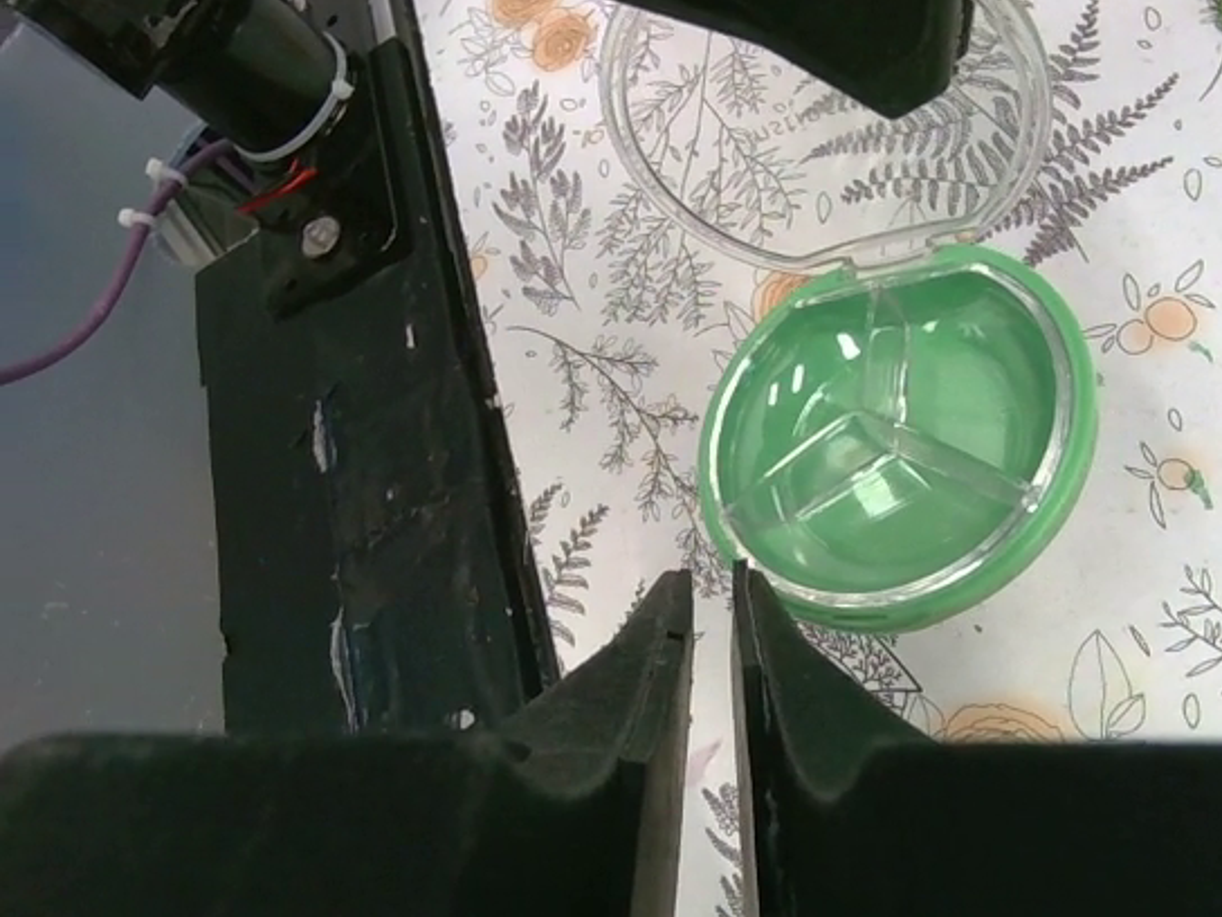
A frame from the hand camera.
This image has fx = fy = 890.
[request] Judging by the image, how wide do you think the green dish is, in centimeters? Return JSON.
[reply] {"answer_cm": 7.1}
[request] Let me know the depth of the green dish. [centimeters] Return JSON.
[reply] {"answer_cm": 16.7}
